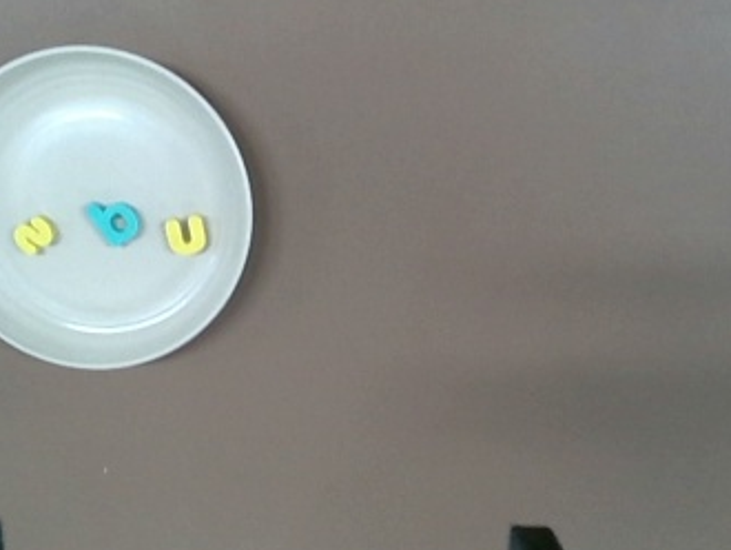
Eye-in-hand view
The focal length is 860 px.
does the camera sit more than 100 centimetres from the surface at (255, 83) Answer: no
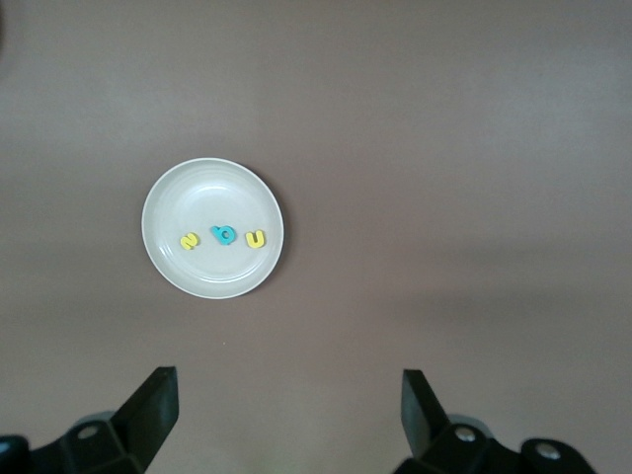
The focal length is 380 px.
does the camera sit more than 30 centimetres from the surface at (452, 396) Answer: yes
